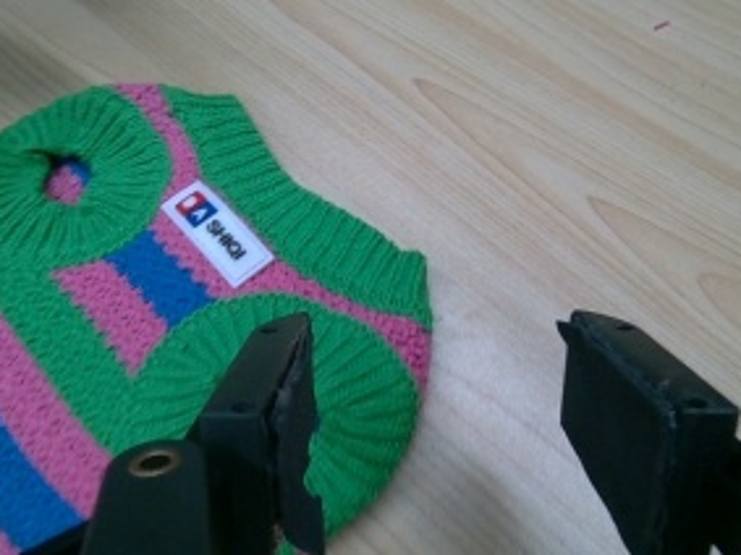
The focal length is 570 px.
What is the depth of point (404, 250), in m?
0.16
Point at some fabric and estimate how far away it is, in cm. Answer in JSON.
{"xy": [48, 323], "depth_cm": 15.4}
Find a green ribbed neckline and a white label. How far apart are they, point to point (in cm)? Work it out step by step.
Green ribbed neckline: at (336, 250), depth: about 16.2 cm
White label: at (197, 210), depth: about 16.7 cm
Gap across the image: about 4.3 cm
Depth gap = 16.7 - 16.2 = 0.5 cm
Total distance = sqrt(gap across the image^2 + depth gap^2) = sqrt(4.3^2 + 0.5^2) = 4.3 cm
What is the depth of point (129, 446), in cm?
13.7
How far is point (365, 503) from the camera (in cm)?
13.1
